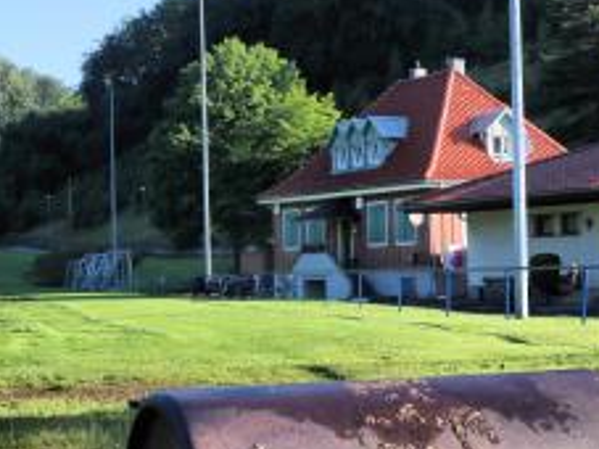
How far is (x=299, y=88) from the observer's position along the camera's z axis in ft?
197

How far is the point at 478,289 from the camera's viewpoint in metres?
38.4

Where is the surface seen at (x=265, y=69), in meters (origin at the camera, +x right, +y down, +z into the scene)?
(-1.61, -7.12, 58.41)

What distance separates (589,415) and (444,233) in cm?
4091

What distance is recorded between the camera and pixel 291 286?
154 ft

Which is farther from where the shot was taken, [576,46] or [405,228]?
[576,46]

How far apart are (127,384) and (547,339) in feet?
24.3

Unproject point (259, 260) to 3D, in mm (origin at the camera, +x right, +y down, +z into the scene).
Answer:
(-1824, 1637, 57521)

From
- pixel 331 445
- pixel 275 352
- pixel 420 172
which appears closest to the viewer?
pixel 331 445

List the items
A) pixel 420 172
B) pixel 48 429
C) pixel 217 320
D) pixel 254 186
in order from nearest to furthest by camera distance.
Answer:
1. pixel 48 429
2. pixel 217 320
3. pixel 420 172
4. pixel 254 186

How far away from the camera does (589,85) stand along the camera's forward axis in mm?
64531

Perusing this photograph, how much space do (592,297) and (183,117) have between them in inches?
1186

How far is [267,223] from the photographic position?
189ft

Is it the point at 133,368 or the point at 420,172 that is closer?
the point at 133,368

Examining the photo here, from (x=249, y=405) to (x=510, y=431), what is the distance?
0.67m

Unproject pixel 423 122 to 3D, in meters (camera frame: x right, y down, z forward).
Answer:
(4.68, -3.84, 48.16)

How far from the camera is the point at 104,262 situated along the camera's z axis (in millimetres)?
61431

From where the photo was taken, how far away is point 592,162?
36854mm

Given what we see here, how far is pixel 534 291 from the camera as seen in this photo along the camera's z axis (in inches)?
1355

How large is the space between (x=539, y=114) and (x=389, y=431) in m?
70.3

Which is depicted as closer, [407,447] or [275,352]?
[407,447]

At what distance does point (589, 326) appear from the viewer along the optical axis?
72.5 feet

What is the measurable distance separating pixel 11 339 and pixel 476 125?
97.9ft
